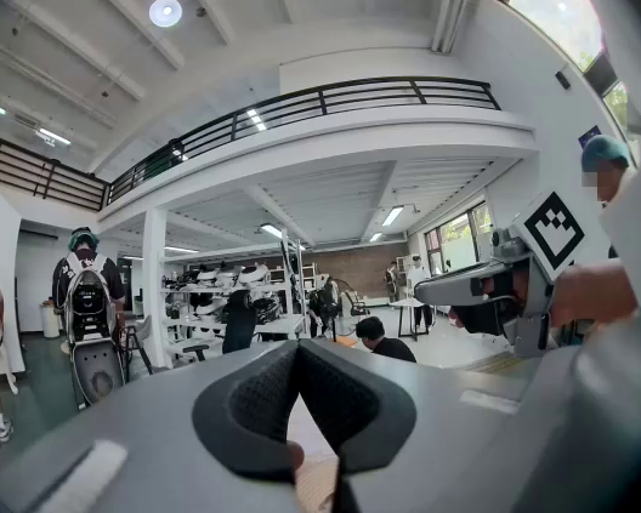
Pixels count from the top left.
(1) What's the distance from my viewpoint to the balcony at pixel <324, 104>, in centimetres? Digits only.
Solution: 189.6
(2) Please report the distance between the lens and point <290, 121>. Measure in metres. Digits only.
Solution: 1.987
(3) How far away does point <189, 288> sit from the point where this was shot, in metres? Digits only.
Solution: 1.835
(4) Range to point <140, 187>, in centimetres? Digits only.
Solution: 193.1
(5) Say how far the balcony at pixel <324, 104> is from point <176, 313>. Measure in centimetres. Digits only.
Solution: 332.6
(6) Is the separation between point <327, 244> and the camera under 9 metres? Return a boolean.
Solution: True
